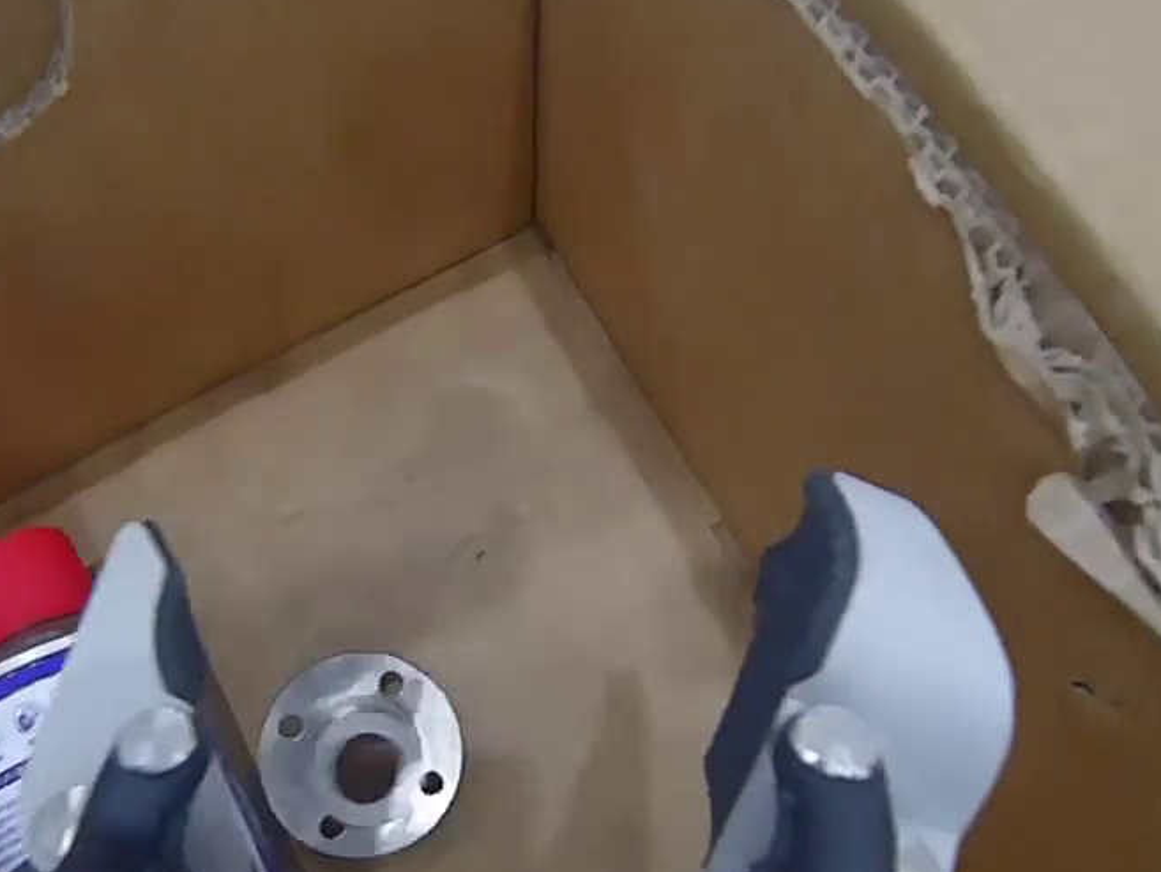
- How wide is the round metal flange at (366, 741) from the gripper's point of view?
- 6.0 cm
- Let me check the distance from the box at (460, 119) to the spray can at (20, 593).
- 16.1 cm
